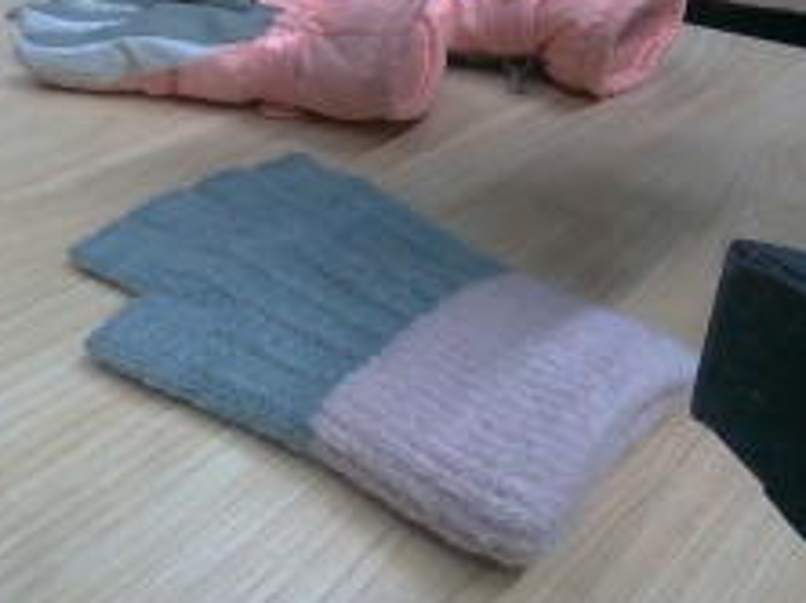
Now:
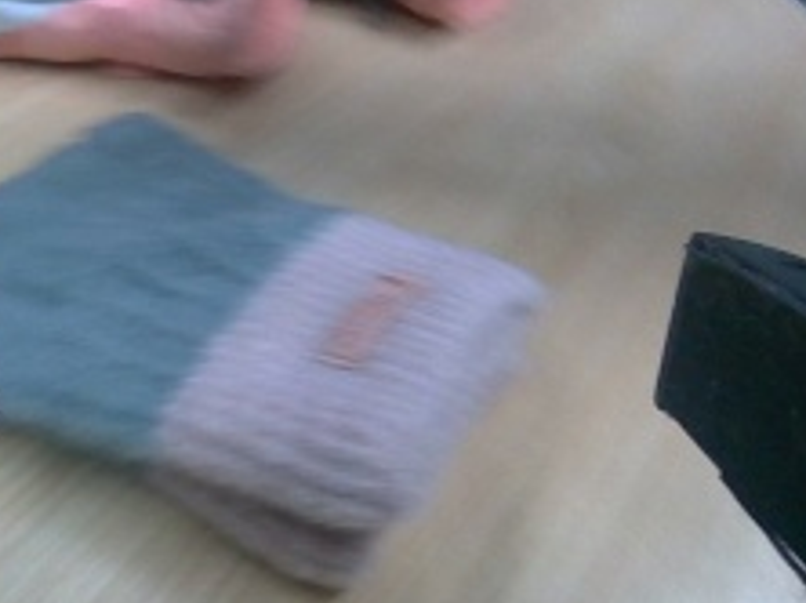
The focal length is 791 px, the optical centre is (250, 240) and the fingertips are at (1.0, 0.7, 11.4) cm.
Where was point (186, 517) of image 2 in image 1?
[340, 482]
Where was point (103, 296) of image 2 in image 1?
[263, 301]
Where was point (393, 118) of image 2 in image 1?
[535, 166]
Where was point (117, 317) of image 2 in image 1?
[276, 321]
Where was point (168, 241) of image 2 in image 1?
[327, 261]
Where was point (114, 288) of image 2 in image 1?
[274, 296]
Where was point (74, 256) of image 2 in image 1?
[235, 263]
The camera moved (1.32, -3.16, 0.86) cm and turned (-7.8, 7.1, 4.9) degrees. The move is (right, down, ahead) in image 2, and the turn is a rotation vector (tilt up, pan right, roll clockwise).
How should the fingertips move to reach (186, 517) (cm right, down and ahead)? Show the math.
Match in image 1: (340, 482)
Lens distortion: small
Corrected for the turn = (340, 482) rotated by (7.8, -7.1, -4.9) degrees = (255, 363)
Disparity in y = 363 − 517 = -154 px
Pixels from centre = 363 − 240 = 123 px
Depth = (focal length × move down − pixels from centre × move ahead) / disparity = (791 × (-3.16) − 123 × 0.86) / (-154) = (-2499.56 − 105.78) / (-154) = -2605.34 / (-154) = 16.9 cm
Right of the camera = (x − centre x) × depth / focal length = (186 − 250) × 16.9 / 791 = -1.4 cm
Down from the camera = (y − centre y) × depth / focal length = (517 − 240) × 16.9 / 791 = 5.9 cm
Offset = (right, down, depth) − fingertips = (-1.4, 5.9, 16.9) − (1.0, 0.7, 11.4) = (-2.4, 5.2, 5.5) cm
Between the fingers? no
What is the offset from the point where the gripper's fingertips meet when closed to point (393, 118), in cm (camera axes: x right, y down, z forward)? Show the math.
Match in image 1: (535, 166)
Lens distortion: small
Corrected for the turn = (535, 166) rotated by (7.8, -7.1, -4.9) degrees = (422, 40)
Disparity in y = 40 − 118 = -78 px
Pixels from centre = 40 − 240 = -200 px
Depth = (focal length × move down − pixels from centre × move ahead) / disparity = (791 × (-3.16) − (-200) × 0.86) / (-78) = (-2499.56 − (-172)) / (-78) = -2327.56 / (-78) = 29.8 cm
Right of the camera = (x − centre x) × depth / focal length = (393 − 250) × 29.8 / 791 = 5.4 cm
Down from the camera = (y − centre y) × depth / focal length = (118 − 240) × 29.8 / 791 = -4.6 cm
Offset = (right, down, depth) − fingertips = (5.4, -4.6, 29.8) − (1.0, 0.7, 11.4) = (4.4, -5.3, 18.4) cm
Between the fingers? no
